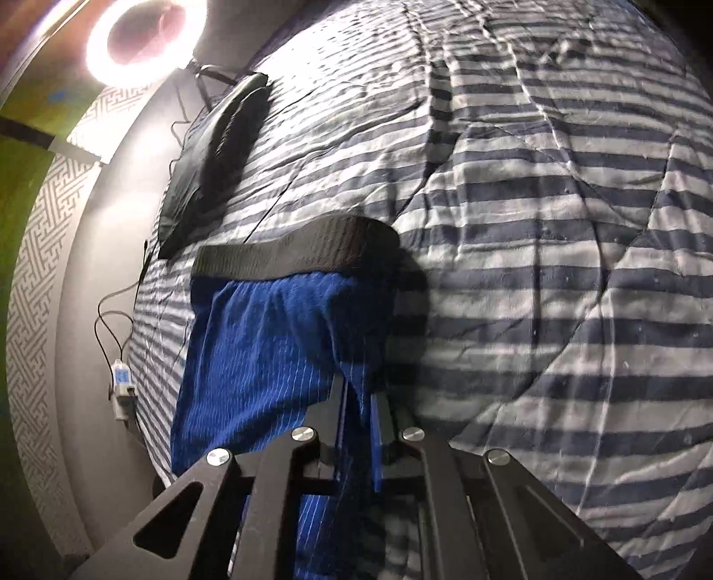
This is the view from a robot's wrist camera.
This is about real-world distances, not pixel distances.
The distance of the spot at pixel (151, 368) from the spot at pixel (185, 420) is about 209mm.
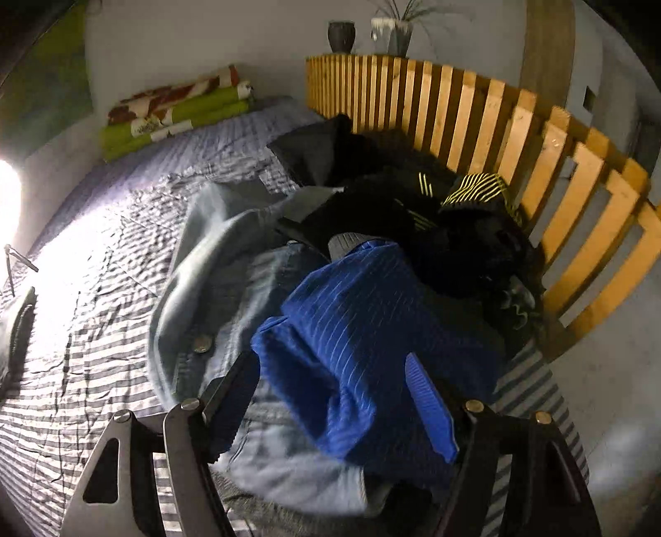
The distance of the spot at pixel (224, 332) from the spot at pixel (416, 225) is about 215mm.
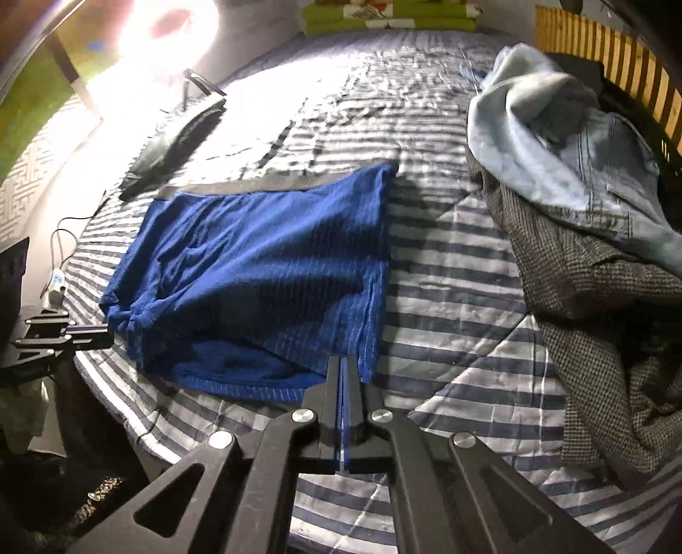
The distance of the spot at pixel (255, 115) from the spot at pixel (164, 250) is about 318mm.
